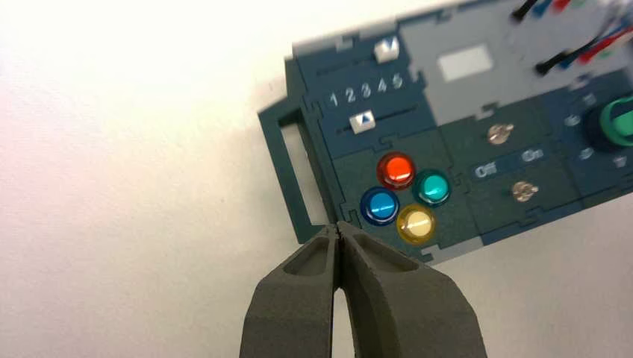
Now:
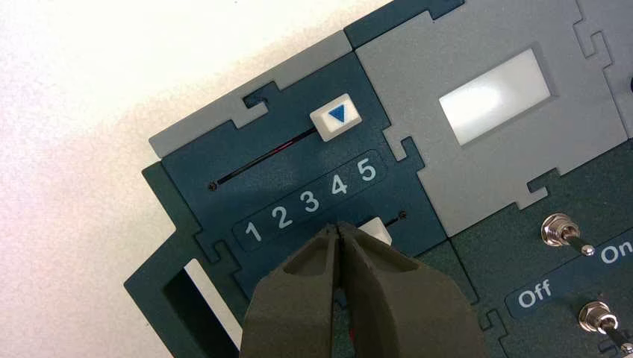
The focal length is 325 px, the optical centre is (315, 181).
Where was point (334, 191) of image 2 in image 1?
[380, 87]
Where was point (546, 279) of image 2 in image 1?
[492, 162]
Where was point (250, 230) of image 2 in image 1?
[332, 99]
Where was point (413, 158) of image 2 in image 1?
[422, 81]
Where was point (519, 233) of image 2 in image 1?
[477, 132]
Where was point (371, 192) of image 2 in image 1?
[398, 93]
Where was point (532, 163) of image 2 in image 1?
[484, 97]
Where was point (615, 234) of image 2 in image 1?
[531, 144]
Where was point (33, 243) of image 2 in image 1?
[169, 129]
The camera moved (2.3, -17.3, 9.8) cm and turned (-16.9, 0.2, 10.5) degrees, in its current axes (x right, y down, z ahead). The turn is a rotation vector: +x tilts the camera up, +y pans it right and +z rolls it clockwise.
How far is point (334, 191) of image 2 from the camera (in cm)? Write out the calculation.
Match in image 1: (380, 87)
Lens distortion: small
Without the rotation = (380, 87) rotated by (16.9, -0.2, -10.5) degrees = (358, -42)
Disparity in y = -42 - 191 = -233 px
Pixels from centre = -42 - 181 = -223 px
Depth = (focal length × move down - pixels from centre × move ahead) / disparity = (325 × (-17.3) - (-223) × 9.8) / (-233) = (-5622.5 - (-2185.4)) / (-233) = -3437.1 / (-233) = 14.8 cm
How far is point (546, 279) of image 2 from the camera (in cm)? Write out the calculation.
Match in image 1: (492, 162)
Lens distortion: small
Without the rotation = (492, 162) rotated by (16.9, -0.2, -10.5) degrees = (488, 26)
Disparity in y = 26 - 279 = -253 px
Pixels from centre = 26 - 181 = -155 px
Depth = (focal length × move down - pixels from centre × move ahead) / disparity = (325 × (-17.3) - (-155) × 9.8) / (-253) = (-5622.5 - (-1519)) / (-253) = -4103.5 / (-253) = 16.2 cm
